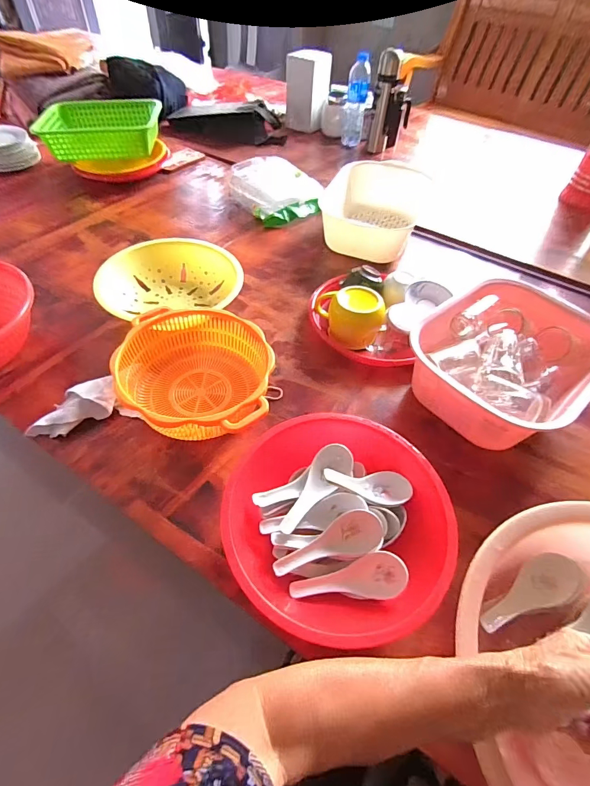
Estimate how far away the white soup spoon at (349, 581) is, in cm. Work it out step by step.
Opposite edges: (290, 585), (407, 585)
Real size across the view ≈ 12.7 cm
Apparent size = 407 − 290 = 117 px
Focal length ≈ 380 px
Distance from the camera = focal length × real size ÷ apparent size = 380 × 12.7 ÷ 117 = 41.2 cm
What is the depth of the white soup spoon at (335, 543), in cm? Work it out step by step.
Opposite edges: (273, 570), (382, 522)
Real size across the view ≈ 13.0 cm
Apparent size = √((382 − 273)² + (570 − 522)²) = 119 px
Distance from the camera = focal length × real size ÷ apparent size = 380 × 13.0 ÷ 119 = 41.5 cm
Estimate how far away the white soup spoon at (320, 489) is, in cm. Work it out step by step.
Opposite edges: (277, 529), (352, 457)
Real size across the view ≈ 12.4 cm
Apparent size = √((352 − 277)² + (529 − 457)²) = 104 px
Distance from the camera = focal length × real size ÷ apparent size = 380 × 12.4 ÷ 104 = 45.3 cm
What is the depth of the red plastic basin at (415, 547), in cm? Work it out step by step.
Opposite edges: (219, 528), (457, 528)
Real size across the view ≈ 28.1 cm
Apparent size = 457 − 219 = 238 px
Distance from the camera = focal length × real size ÷ apparent size = 380 × 28.1 ÷ 238 = 44.9 cm
